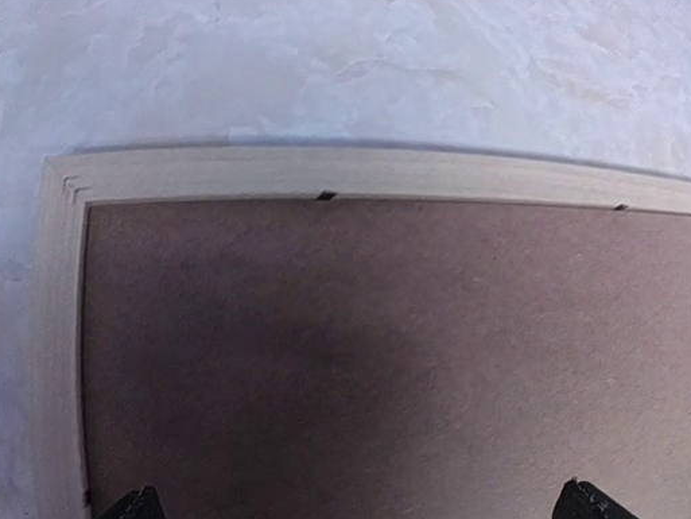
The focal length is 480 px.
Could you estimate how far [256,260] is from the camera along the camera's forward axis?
170 millimetres

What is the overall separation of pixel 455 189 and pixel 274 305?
88mm

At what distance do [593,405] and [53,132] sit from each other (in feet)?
0.83

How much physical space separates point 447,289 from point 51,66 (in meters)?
0.20

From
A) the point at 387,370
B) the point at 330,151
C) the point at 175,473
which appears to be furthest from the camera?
the point at 330,151

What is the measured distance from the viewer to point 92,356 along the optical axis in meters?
0.15

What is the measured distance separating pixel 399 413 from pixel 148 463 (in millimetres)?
90

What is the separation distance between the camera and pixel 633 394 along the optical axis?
18.1cm

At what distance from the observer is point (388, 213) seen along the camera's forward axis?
18.3cm

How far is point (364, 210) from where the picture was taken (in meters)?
0.18

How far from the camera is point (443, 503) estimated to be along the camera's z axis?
155mm

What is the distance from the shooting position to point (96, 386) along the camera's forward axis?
14.6 cm

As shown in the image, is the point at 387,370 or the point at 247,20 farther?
the point at 247,20

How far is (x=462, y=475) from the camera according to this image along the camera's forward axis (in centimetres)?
15.9

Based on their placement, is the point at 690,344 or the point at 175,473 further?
the point at 690,344

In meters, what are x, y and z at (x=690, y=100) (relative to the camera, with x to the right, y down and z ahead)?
(0.243, -0.117, 0.263)

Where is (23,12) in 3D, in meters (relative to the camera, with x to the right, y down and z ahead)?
(-0.162, -0.127, 0.180)

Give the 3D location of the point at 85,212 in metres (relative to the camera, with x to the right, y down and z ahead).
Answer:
(-0.099, -0.019, 0.162)

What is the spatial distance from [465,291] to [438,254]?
0.02m

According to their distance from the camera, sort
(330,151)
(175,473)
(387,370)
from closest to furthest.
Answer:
(175,473)
(387,370)
(330,151)

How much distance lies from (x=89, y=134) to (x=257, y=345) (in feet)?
0.36

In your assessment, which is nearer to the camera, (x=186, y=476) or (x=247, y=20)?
(x=186, y=476)

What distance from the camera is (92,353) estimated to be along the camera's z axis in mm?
148
